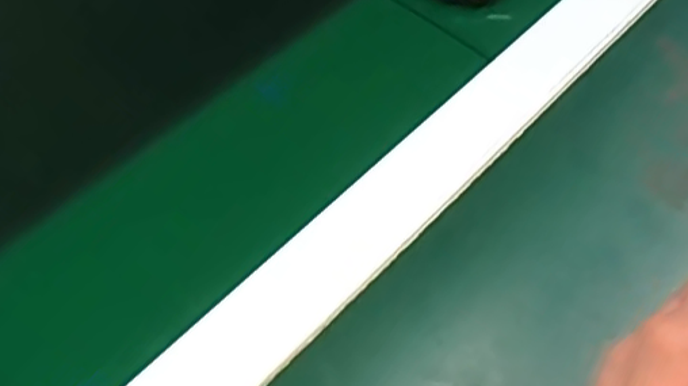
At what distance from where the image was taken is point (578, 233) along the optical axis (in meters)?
0.34

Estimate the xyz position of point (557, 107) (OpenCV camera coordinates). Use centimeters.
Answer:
(10.8, -4.3, 37.5)

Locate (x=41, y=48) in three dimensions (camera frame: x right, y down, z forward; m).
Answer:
(-0.426, -0.207, 1.129)

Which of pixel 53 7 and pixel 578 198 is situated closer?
pixel 578 198

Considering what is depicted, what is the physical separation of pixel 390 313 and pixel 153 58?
3.187ft

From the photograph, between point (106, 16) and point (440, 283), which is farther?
point (106, 16)

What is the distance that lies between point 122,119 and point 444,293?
0.96m

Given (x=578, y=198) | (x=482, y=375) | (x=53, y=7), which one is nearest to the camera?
(x=482, y=375)

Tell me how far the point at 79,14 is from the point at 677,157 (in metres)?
0.97

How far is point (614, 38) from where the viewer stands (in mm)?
402

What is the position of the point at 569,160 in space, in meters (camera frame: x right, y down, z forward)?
(0.109, -0.015, 0.356)

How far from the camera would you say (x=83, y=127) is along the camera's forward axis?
116.8cm

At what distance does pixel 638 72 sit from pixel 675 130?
0.132ft

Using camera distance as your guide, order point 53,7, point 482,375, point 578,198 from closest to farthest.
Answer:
point 482,375 → point 578,198 → point 53,7

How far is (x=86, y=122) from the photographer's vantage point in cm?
117.2

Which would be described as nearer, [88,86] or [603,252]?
[603,252]

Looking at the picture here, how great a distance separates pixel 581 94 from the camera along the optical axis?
1.237ft

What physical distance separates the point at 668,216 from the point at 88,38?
3.303ft

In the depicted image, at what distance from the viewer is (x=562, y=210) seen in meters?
0.34

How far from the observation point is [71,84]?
1188 mm

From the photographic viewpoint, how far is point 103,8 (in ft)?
3.74

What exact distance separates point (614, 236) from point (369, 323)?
118 millimetres

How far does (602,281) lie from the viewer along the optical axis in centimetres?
32.6
